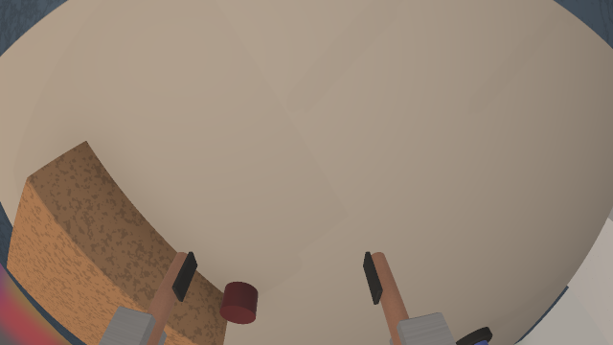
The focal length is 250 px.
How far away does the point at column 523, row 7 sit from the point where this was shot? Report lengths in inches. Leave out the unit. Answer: 3.7
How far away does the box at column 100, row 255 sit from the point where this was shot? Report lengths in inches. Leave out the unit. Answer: 3.9
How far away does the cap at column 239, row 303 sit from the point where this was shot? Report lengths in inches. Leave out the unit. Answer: 6.3
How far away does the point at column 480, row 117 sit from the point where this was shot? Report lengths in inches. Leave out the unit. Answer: 5.1
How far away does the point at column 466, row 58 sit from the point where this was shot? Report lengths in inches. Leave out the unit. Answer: 4.4
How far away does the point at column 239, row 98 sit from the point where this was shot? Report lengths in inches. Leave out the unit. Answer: 4.7
